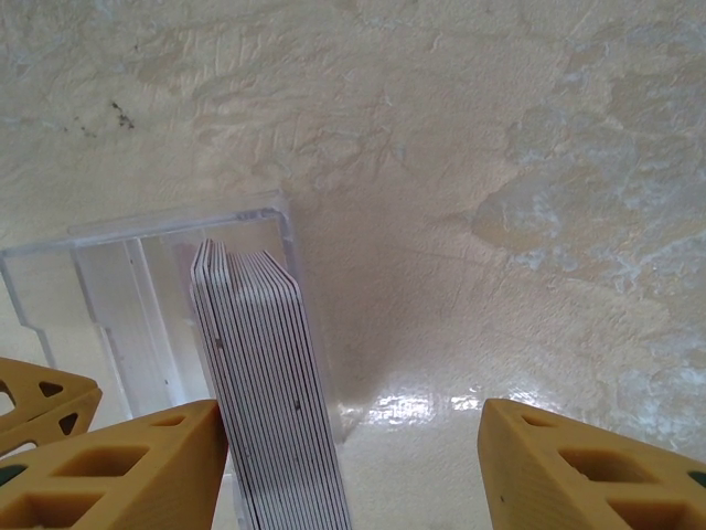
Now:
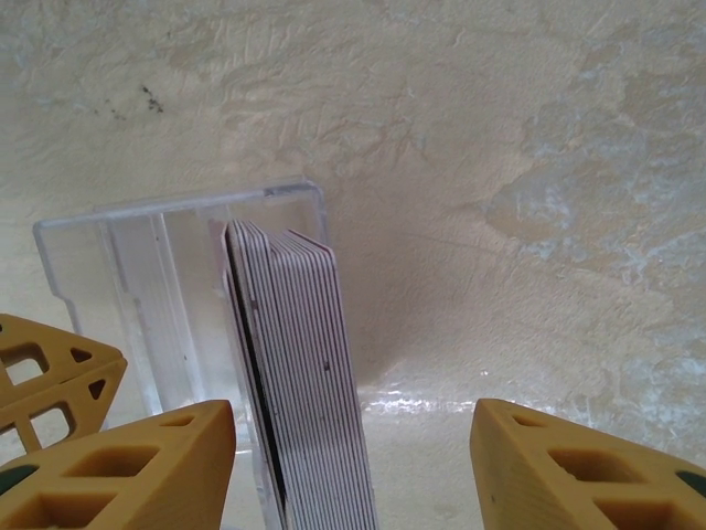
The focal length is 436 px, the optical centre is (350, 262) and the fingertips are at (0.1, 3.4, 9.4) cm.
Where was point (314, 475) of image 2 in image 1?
[290, 518]
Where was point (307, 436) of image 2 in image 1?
[281, 478]
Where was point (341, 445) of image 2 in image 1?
[317, 486]
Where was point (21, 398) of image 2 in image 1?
out of view
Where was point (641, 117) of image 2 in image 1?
[629, 120]
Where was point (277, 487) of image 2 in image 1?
[256, 526]
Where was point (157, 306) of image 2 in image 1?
[133, 331]
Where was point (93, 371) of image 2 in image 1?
[64, 405]
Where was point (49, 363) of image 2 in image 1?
[15, 400]
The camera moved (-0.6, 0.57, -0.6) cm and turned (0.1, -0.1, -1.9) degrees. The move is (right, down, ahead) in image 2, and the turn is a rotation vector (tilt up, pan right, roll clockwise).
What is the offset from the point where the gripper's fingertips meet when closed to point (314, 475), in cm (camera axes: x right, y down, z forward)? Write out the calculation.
Same point in image 1: (290, 518)
Lens distortion: small
Corrected for the turn = (290, 518) rotated by (-0.1, 0.1, 1.9) degrees = (282, 517)
Parallax in y = 517 - 475 = 42 px
Pixels from centre = 517 - 262 = 255 px
Depth = (focal length * move down - pixels from centre * move ahead) / parallax = (436 * 0.57 - 255 * (-0.6)) / 42 = (248.52 - (-153)) / 42 = 401.52 / 42 = 9.6 cm
Right of the camera = (x - centre x) * depth / focal length = (314 - 350) * 9.6 / 436 = -0.8 cm
Down from the camera = (y - centre y) * depth / focal length = (475 - 262) * 9.6 / 436 = 4.7 cm
From the fingertips = (right, down, depth) - fingertips = (-0.8, 4.7, 9.6) - (0.1, 3.4, 9.4) = (-0.9, 1.3, 0.2) cm
Between the fingers? maybe
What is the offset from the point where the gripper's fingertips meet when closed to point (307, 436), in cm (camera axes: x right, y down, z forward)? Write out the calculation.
Same point in image 1: (281, 478)
Lens distortion: small
Corrected for the turn = (281, 478) rotated by (-0.1, 0.1, 1.9) degrees = (275, 476)
Parallax in y = 476 - 436 = 40 px
Pixels from centre = 476 - 262 = 214 px
Depth = (focal length * move down - pixels from centre * move ahead) / parallax = (436 * 0.57 - 214 * (-0.6)) / 40 = (248.52 - (-128.4)) / 40 = 376.92 / 40 = 9.4 cm
Right of the camera = (x - centre x) * depth / focal length = (307 - 350) * 9.4 / 436 = -0.9 cm
Down from the camera = (y - centre y) * depth / focal length = (436 - 262) * 9.4 / 436 = 3.8 cm
From the fingertips = (right, down, depth) - fingertips = (-0.9, 3.8, 9.4) - (0.1, 3.4, 9.4) = (-1.0, 0.4, 0.0) cm
Between the fingers? yes
